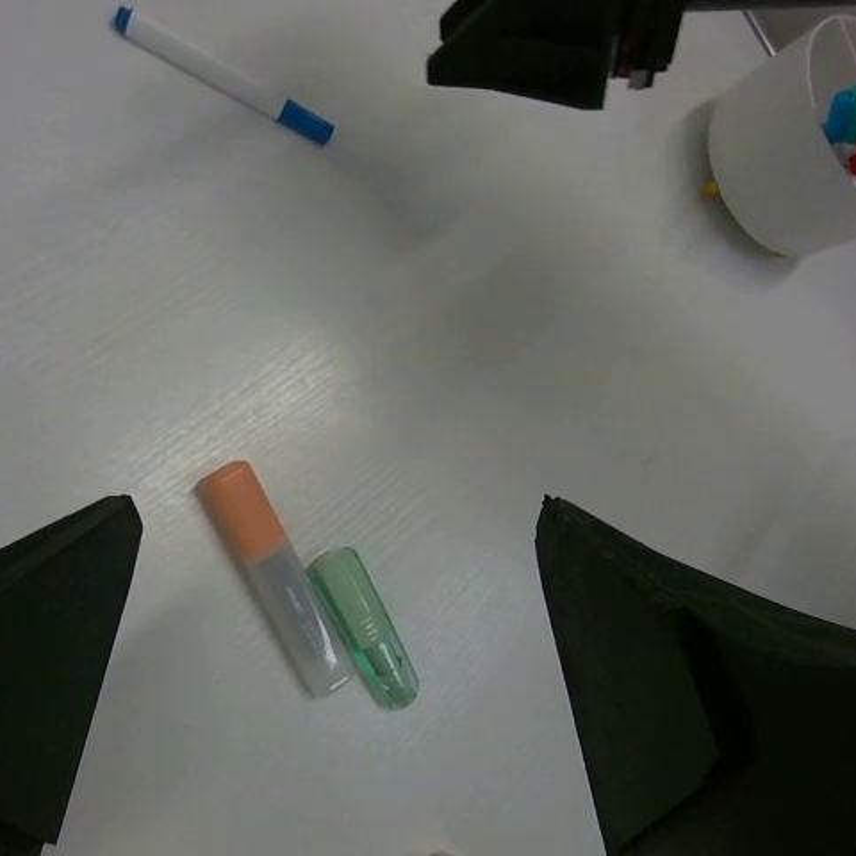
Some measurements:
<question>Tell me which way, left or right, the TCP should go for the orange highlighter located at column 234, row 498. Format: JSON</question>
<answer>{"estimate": "left"}</answer>
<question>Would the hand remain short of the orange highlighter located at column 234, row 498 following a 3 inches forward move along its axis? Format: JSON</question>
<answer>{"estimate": true}</answer>
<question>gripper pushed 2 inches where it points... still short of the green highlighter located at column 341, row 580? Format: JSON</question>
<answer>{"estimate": true}</answer>
